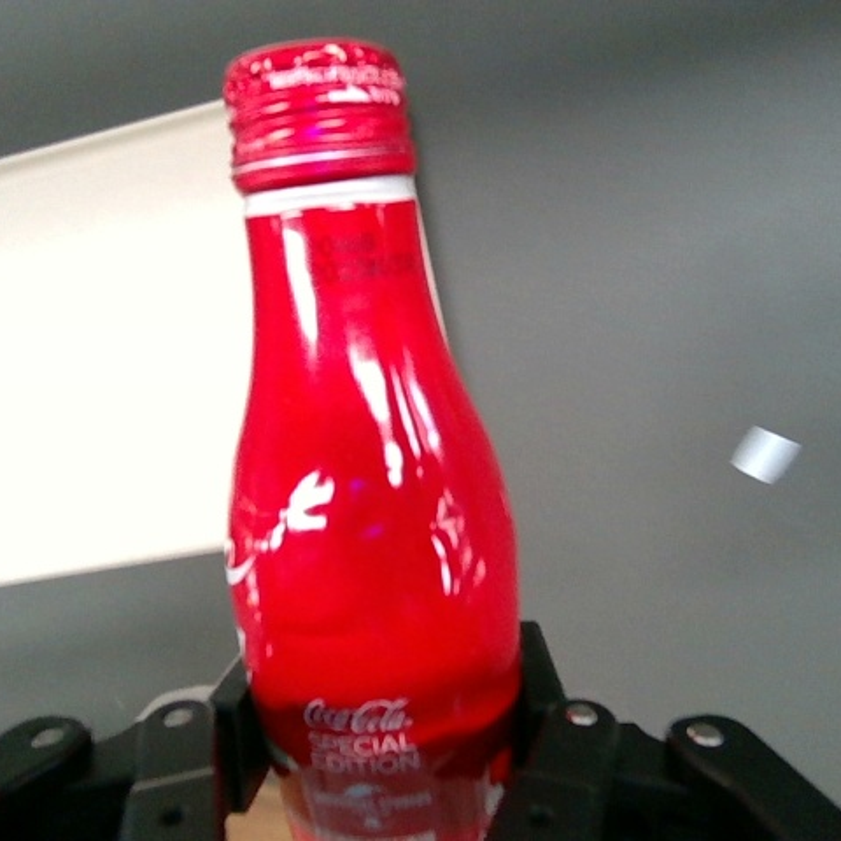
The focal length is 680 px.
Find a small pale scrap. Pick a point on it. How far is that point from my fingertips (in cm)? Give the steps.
Where the fingertips would meet: at (393, 653), depth: about 15.5 cm
Small pale scrap: at (763, 454), depth: about 40.8 cm
Ahead = object depth - fingertip depth = 40.8 - 15.5 = 25.3 cm
Right of the fingertips: about 20.9 cm
Down from the fingertips: about -3.3 cm
Straight-line distance = sqrt(ahead^2 + right^2 + down^2) = sqrt(25.3^2 + 20.9^2 + (-3.3)^2) = 33.0 cm
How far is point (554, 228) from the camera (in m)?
0.396
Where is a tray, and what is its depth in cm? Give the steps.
Position in the image: (25, 367)
Edges: (28, 152), (110, 566)
Apparent span = sqrt((110 - 28)^2 + (566 - 152)^2) = 422 px
Actual span: about 27.7 cm
Distance = focal length * actual span / apparent span = 680 * 27.7 / 422 = 44.6 cm
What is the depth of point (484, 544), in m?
0.115
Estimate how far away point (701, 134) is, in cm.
37.7
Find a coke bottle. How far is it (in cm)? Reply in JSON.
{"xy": [367, 473], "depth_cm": 10.7}
